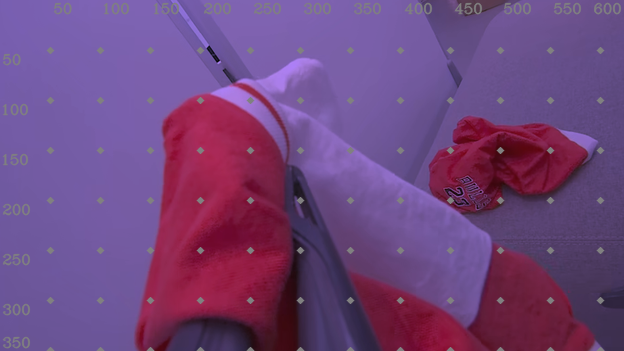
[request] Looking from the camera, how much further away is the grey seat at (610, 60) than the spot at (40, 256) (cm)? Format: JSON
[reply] {"estimate_cm": 18.2}
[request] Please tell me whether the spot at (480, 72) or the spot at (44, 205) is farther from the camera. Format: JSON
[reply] {"estimate": "spot at (480, 72)"}
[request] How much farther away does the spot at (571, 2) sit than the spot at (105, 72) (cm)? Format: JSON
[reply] {"estimate_cm": 36.1}
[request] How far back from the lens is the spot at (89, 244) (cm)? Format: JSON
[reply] {"estimate_cm": 50.0}
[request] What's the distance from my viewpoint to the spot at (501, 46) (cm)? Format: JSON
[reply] {"estimate_cm": 94.3}
